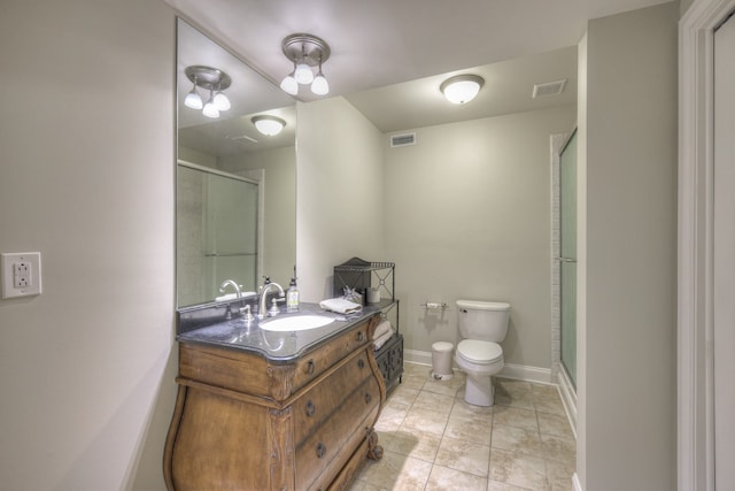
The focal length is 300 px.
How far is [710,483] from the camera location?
115cm

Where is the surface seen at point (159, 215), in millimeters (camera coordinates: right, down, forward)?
(-863, -124, 1263)

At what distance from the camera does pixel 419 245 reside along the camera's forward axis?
3.31m

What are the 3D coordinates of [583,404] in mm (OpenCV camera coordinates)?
(1021, 748, 1438)

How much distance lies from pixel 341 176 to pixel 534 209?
1843 mm

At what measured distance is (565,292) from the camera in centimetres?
262

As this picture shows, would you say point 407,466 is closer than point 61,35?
No

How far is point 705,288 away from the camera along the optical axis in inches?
45.2

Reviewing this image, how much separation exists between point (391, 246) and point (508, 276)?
4.05 ft

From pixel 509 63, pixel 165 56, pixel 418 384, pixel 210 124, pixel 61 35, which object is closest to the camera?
pixel 61 35

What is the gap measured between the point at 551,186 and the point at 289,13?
258 cm

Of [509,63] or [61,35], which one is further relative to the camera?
[509,63]

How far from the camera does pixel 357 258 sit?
284cm

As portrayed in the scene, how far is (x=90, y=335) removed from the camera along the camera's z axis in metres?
1.04

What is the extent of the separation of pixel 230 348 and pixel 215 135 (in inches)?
41.9

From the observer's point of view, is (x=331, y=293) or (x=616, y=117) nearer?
(x=616, y=117)

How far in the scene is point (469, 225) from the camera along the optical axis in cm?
311

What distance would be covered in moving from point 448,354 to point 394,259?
113 cm

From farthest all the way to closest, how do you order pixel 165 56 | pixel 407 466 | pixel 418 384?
pixel 418 384, pixel 407 466, pixel 165 56

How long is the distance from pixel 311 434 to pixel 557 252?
262 cm

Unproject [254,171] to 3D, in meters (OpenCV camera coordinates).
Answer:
(-0.68, -0.44, 1.82)

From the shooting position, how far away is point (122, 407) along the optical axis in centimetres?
112

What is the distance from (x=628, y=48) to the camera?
1328 millimetres
